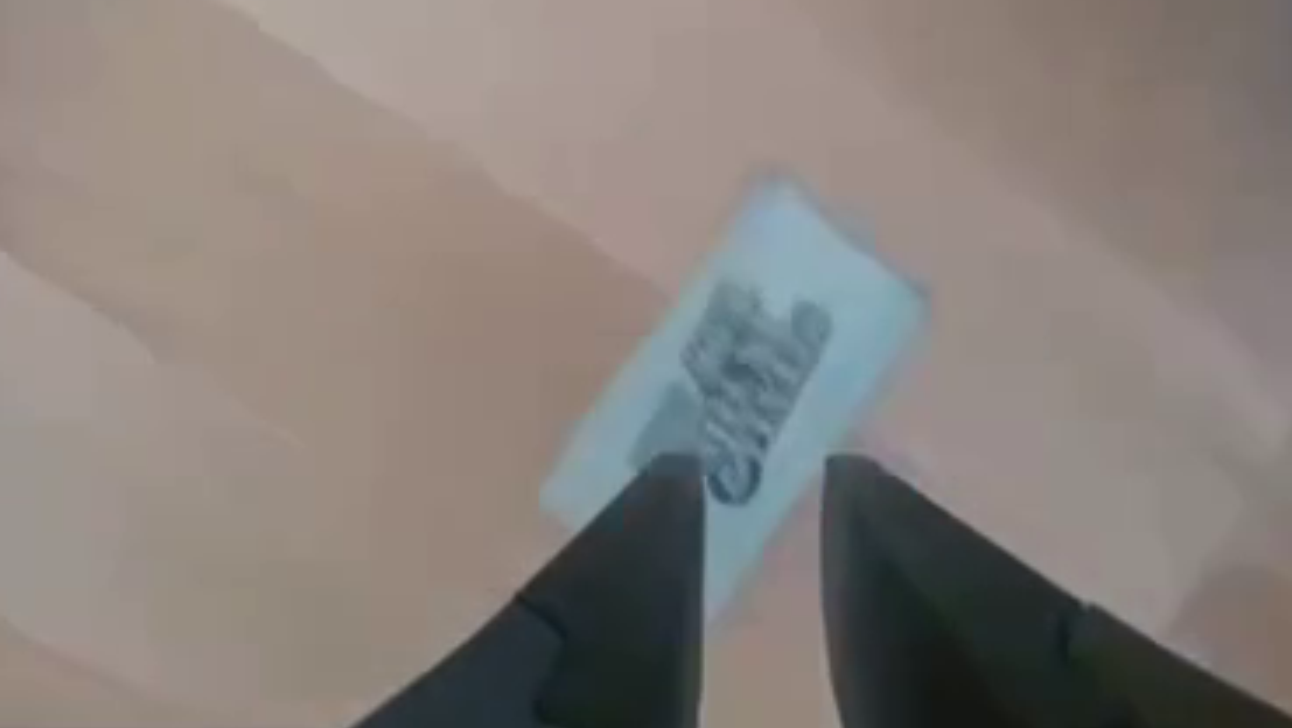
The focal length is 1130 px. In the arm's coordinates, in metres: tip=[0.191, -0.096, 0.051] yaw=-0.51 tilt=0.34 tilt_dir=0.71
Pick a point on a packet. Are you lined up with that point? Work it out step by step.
Packet: pixel (730, 355)
Where the gripper would land: (661, 427)
Error right in the picture ≈ 0.011 m
Error up in the picture ≈ 0.011 m
Picture right, in the arm's axes = (cos(yaw), sin(yaw)) = (cos(-0.51), sin(-0.51)) = (0.873, -0.488)
Picture up, in the arm's axes = (-sin(yaw), cos(yaw)) = (0.488, 0.873)
Move = error right × picture right + error up × picture up = 0.011 × (0.873, -0.488) + 0.011 × (0.488, 0.873) = (0.015, 0.004) m
Goal = tip + move = (0.191, -0.096) + (0.015, 0.004) = (0.206, -0.092) m
Length of the move = √(0.015² + 0.004²) = 0.016 m
Lined up (within 0.02 m)? 0.016 < 0.02, so yes
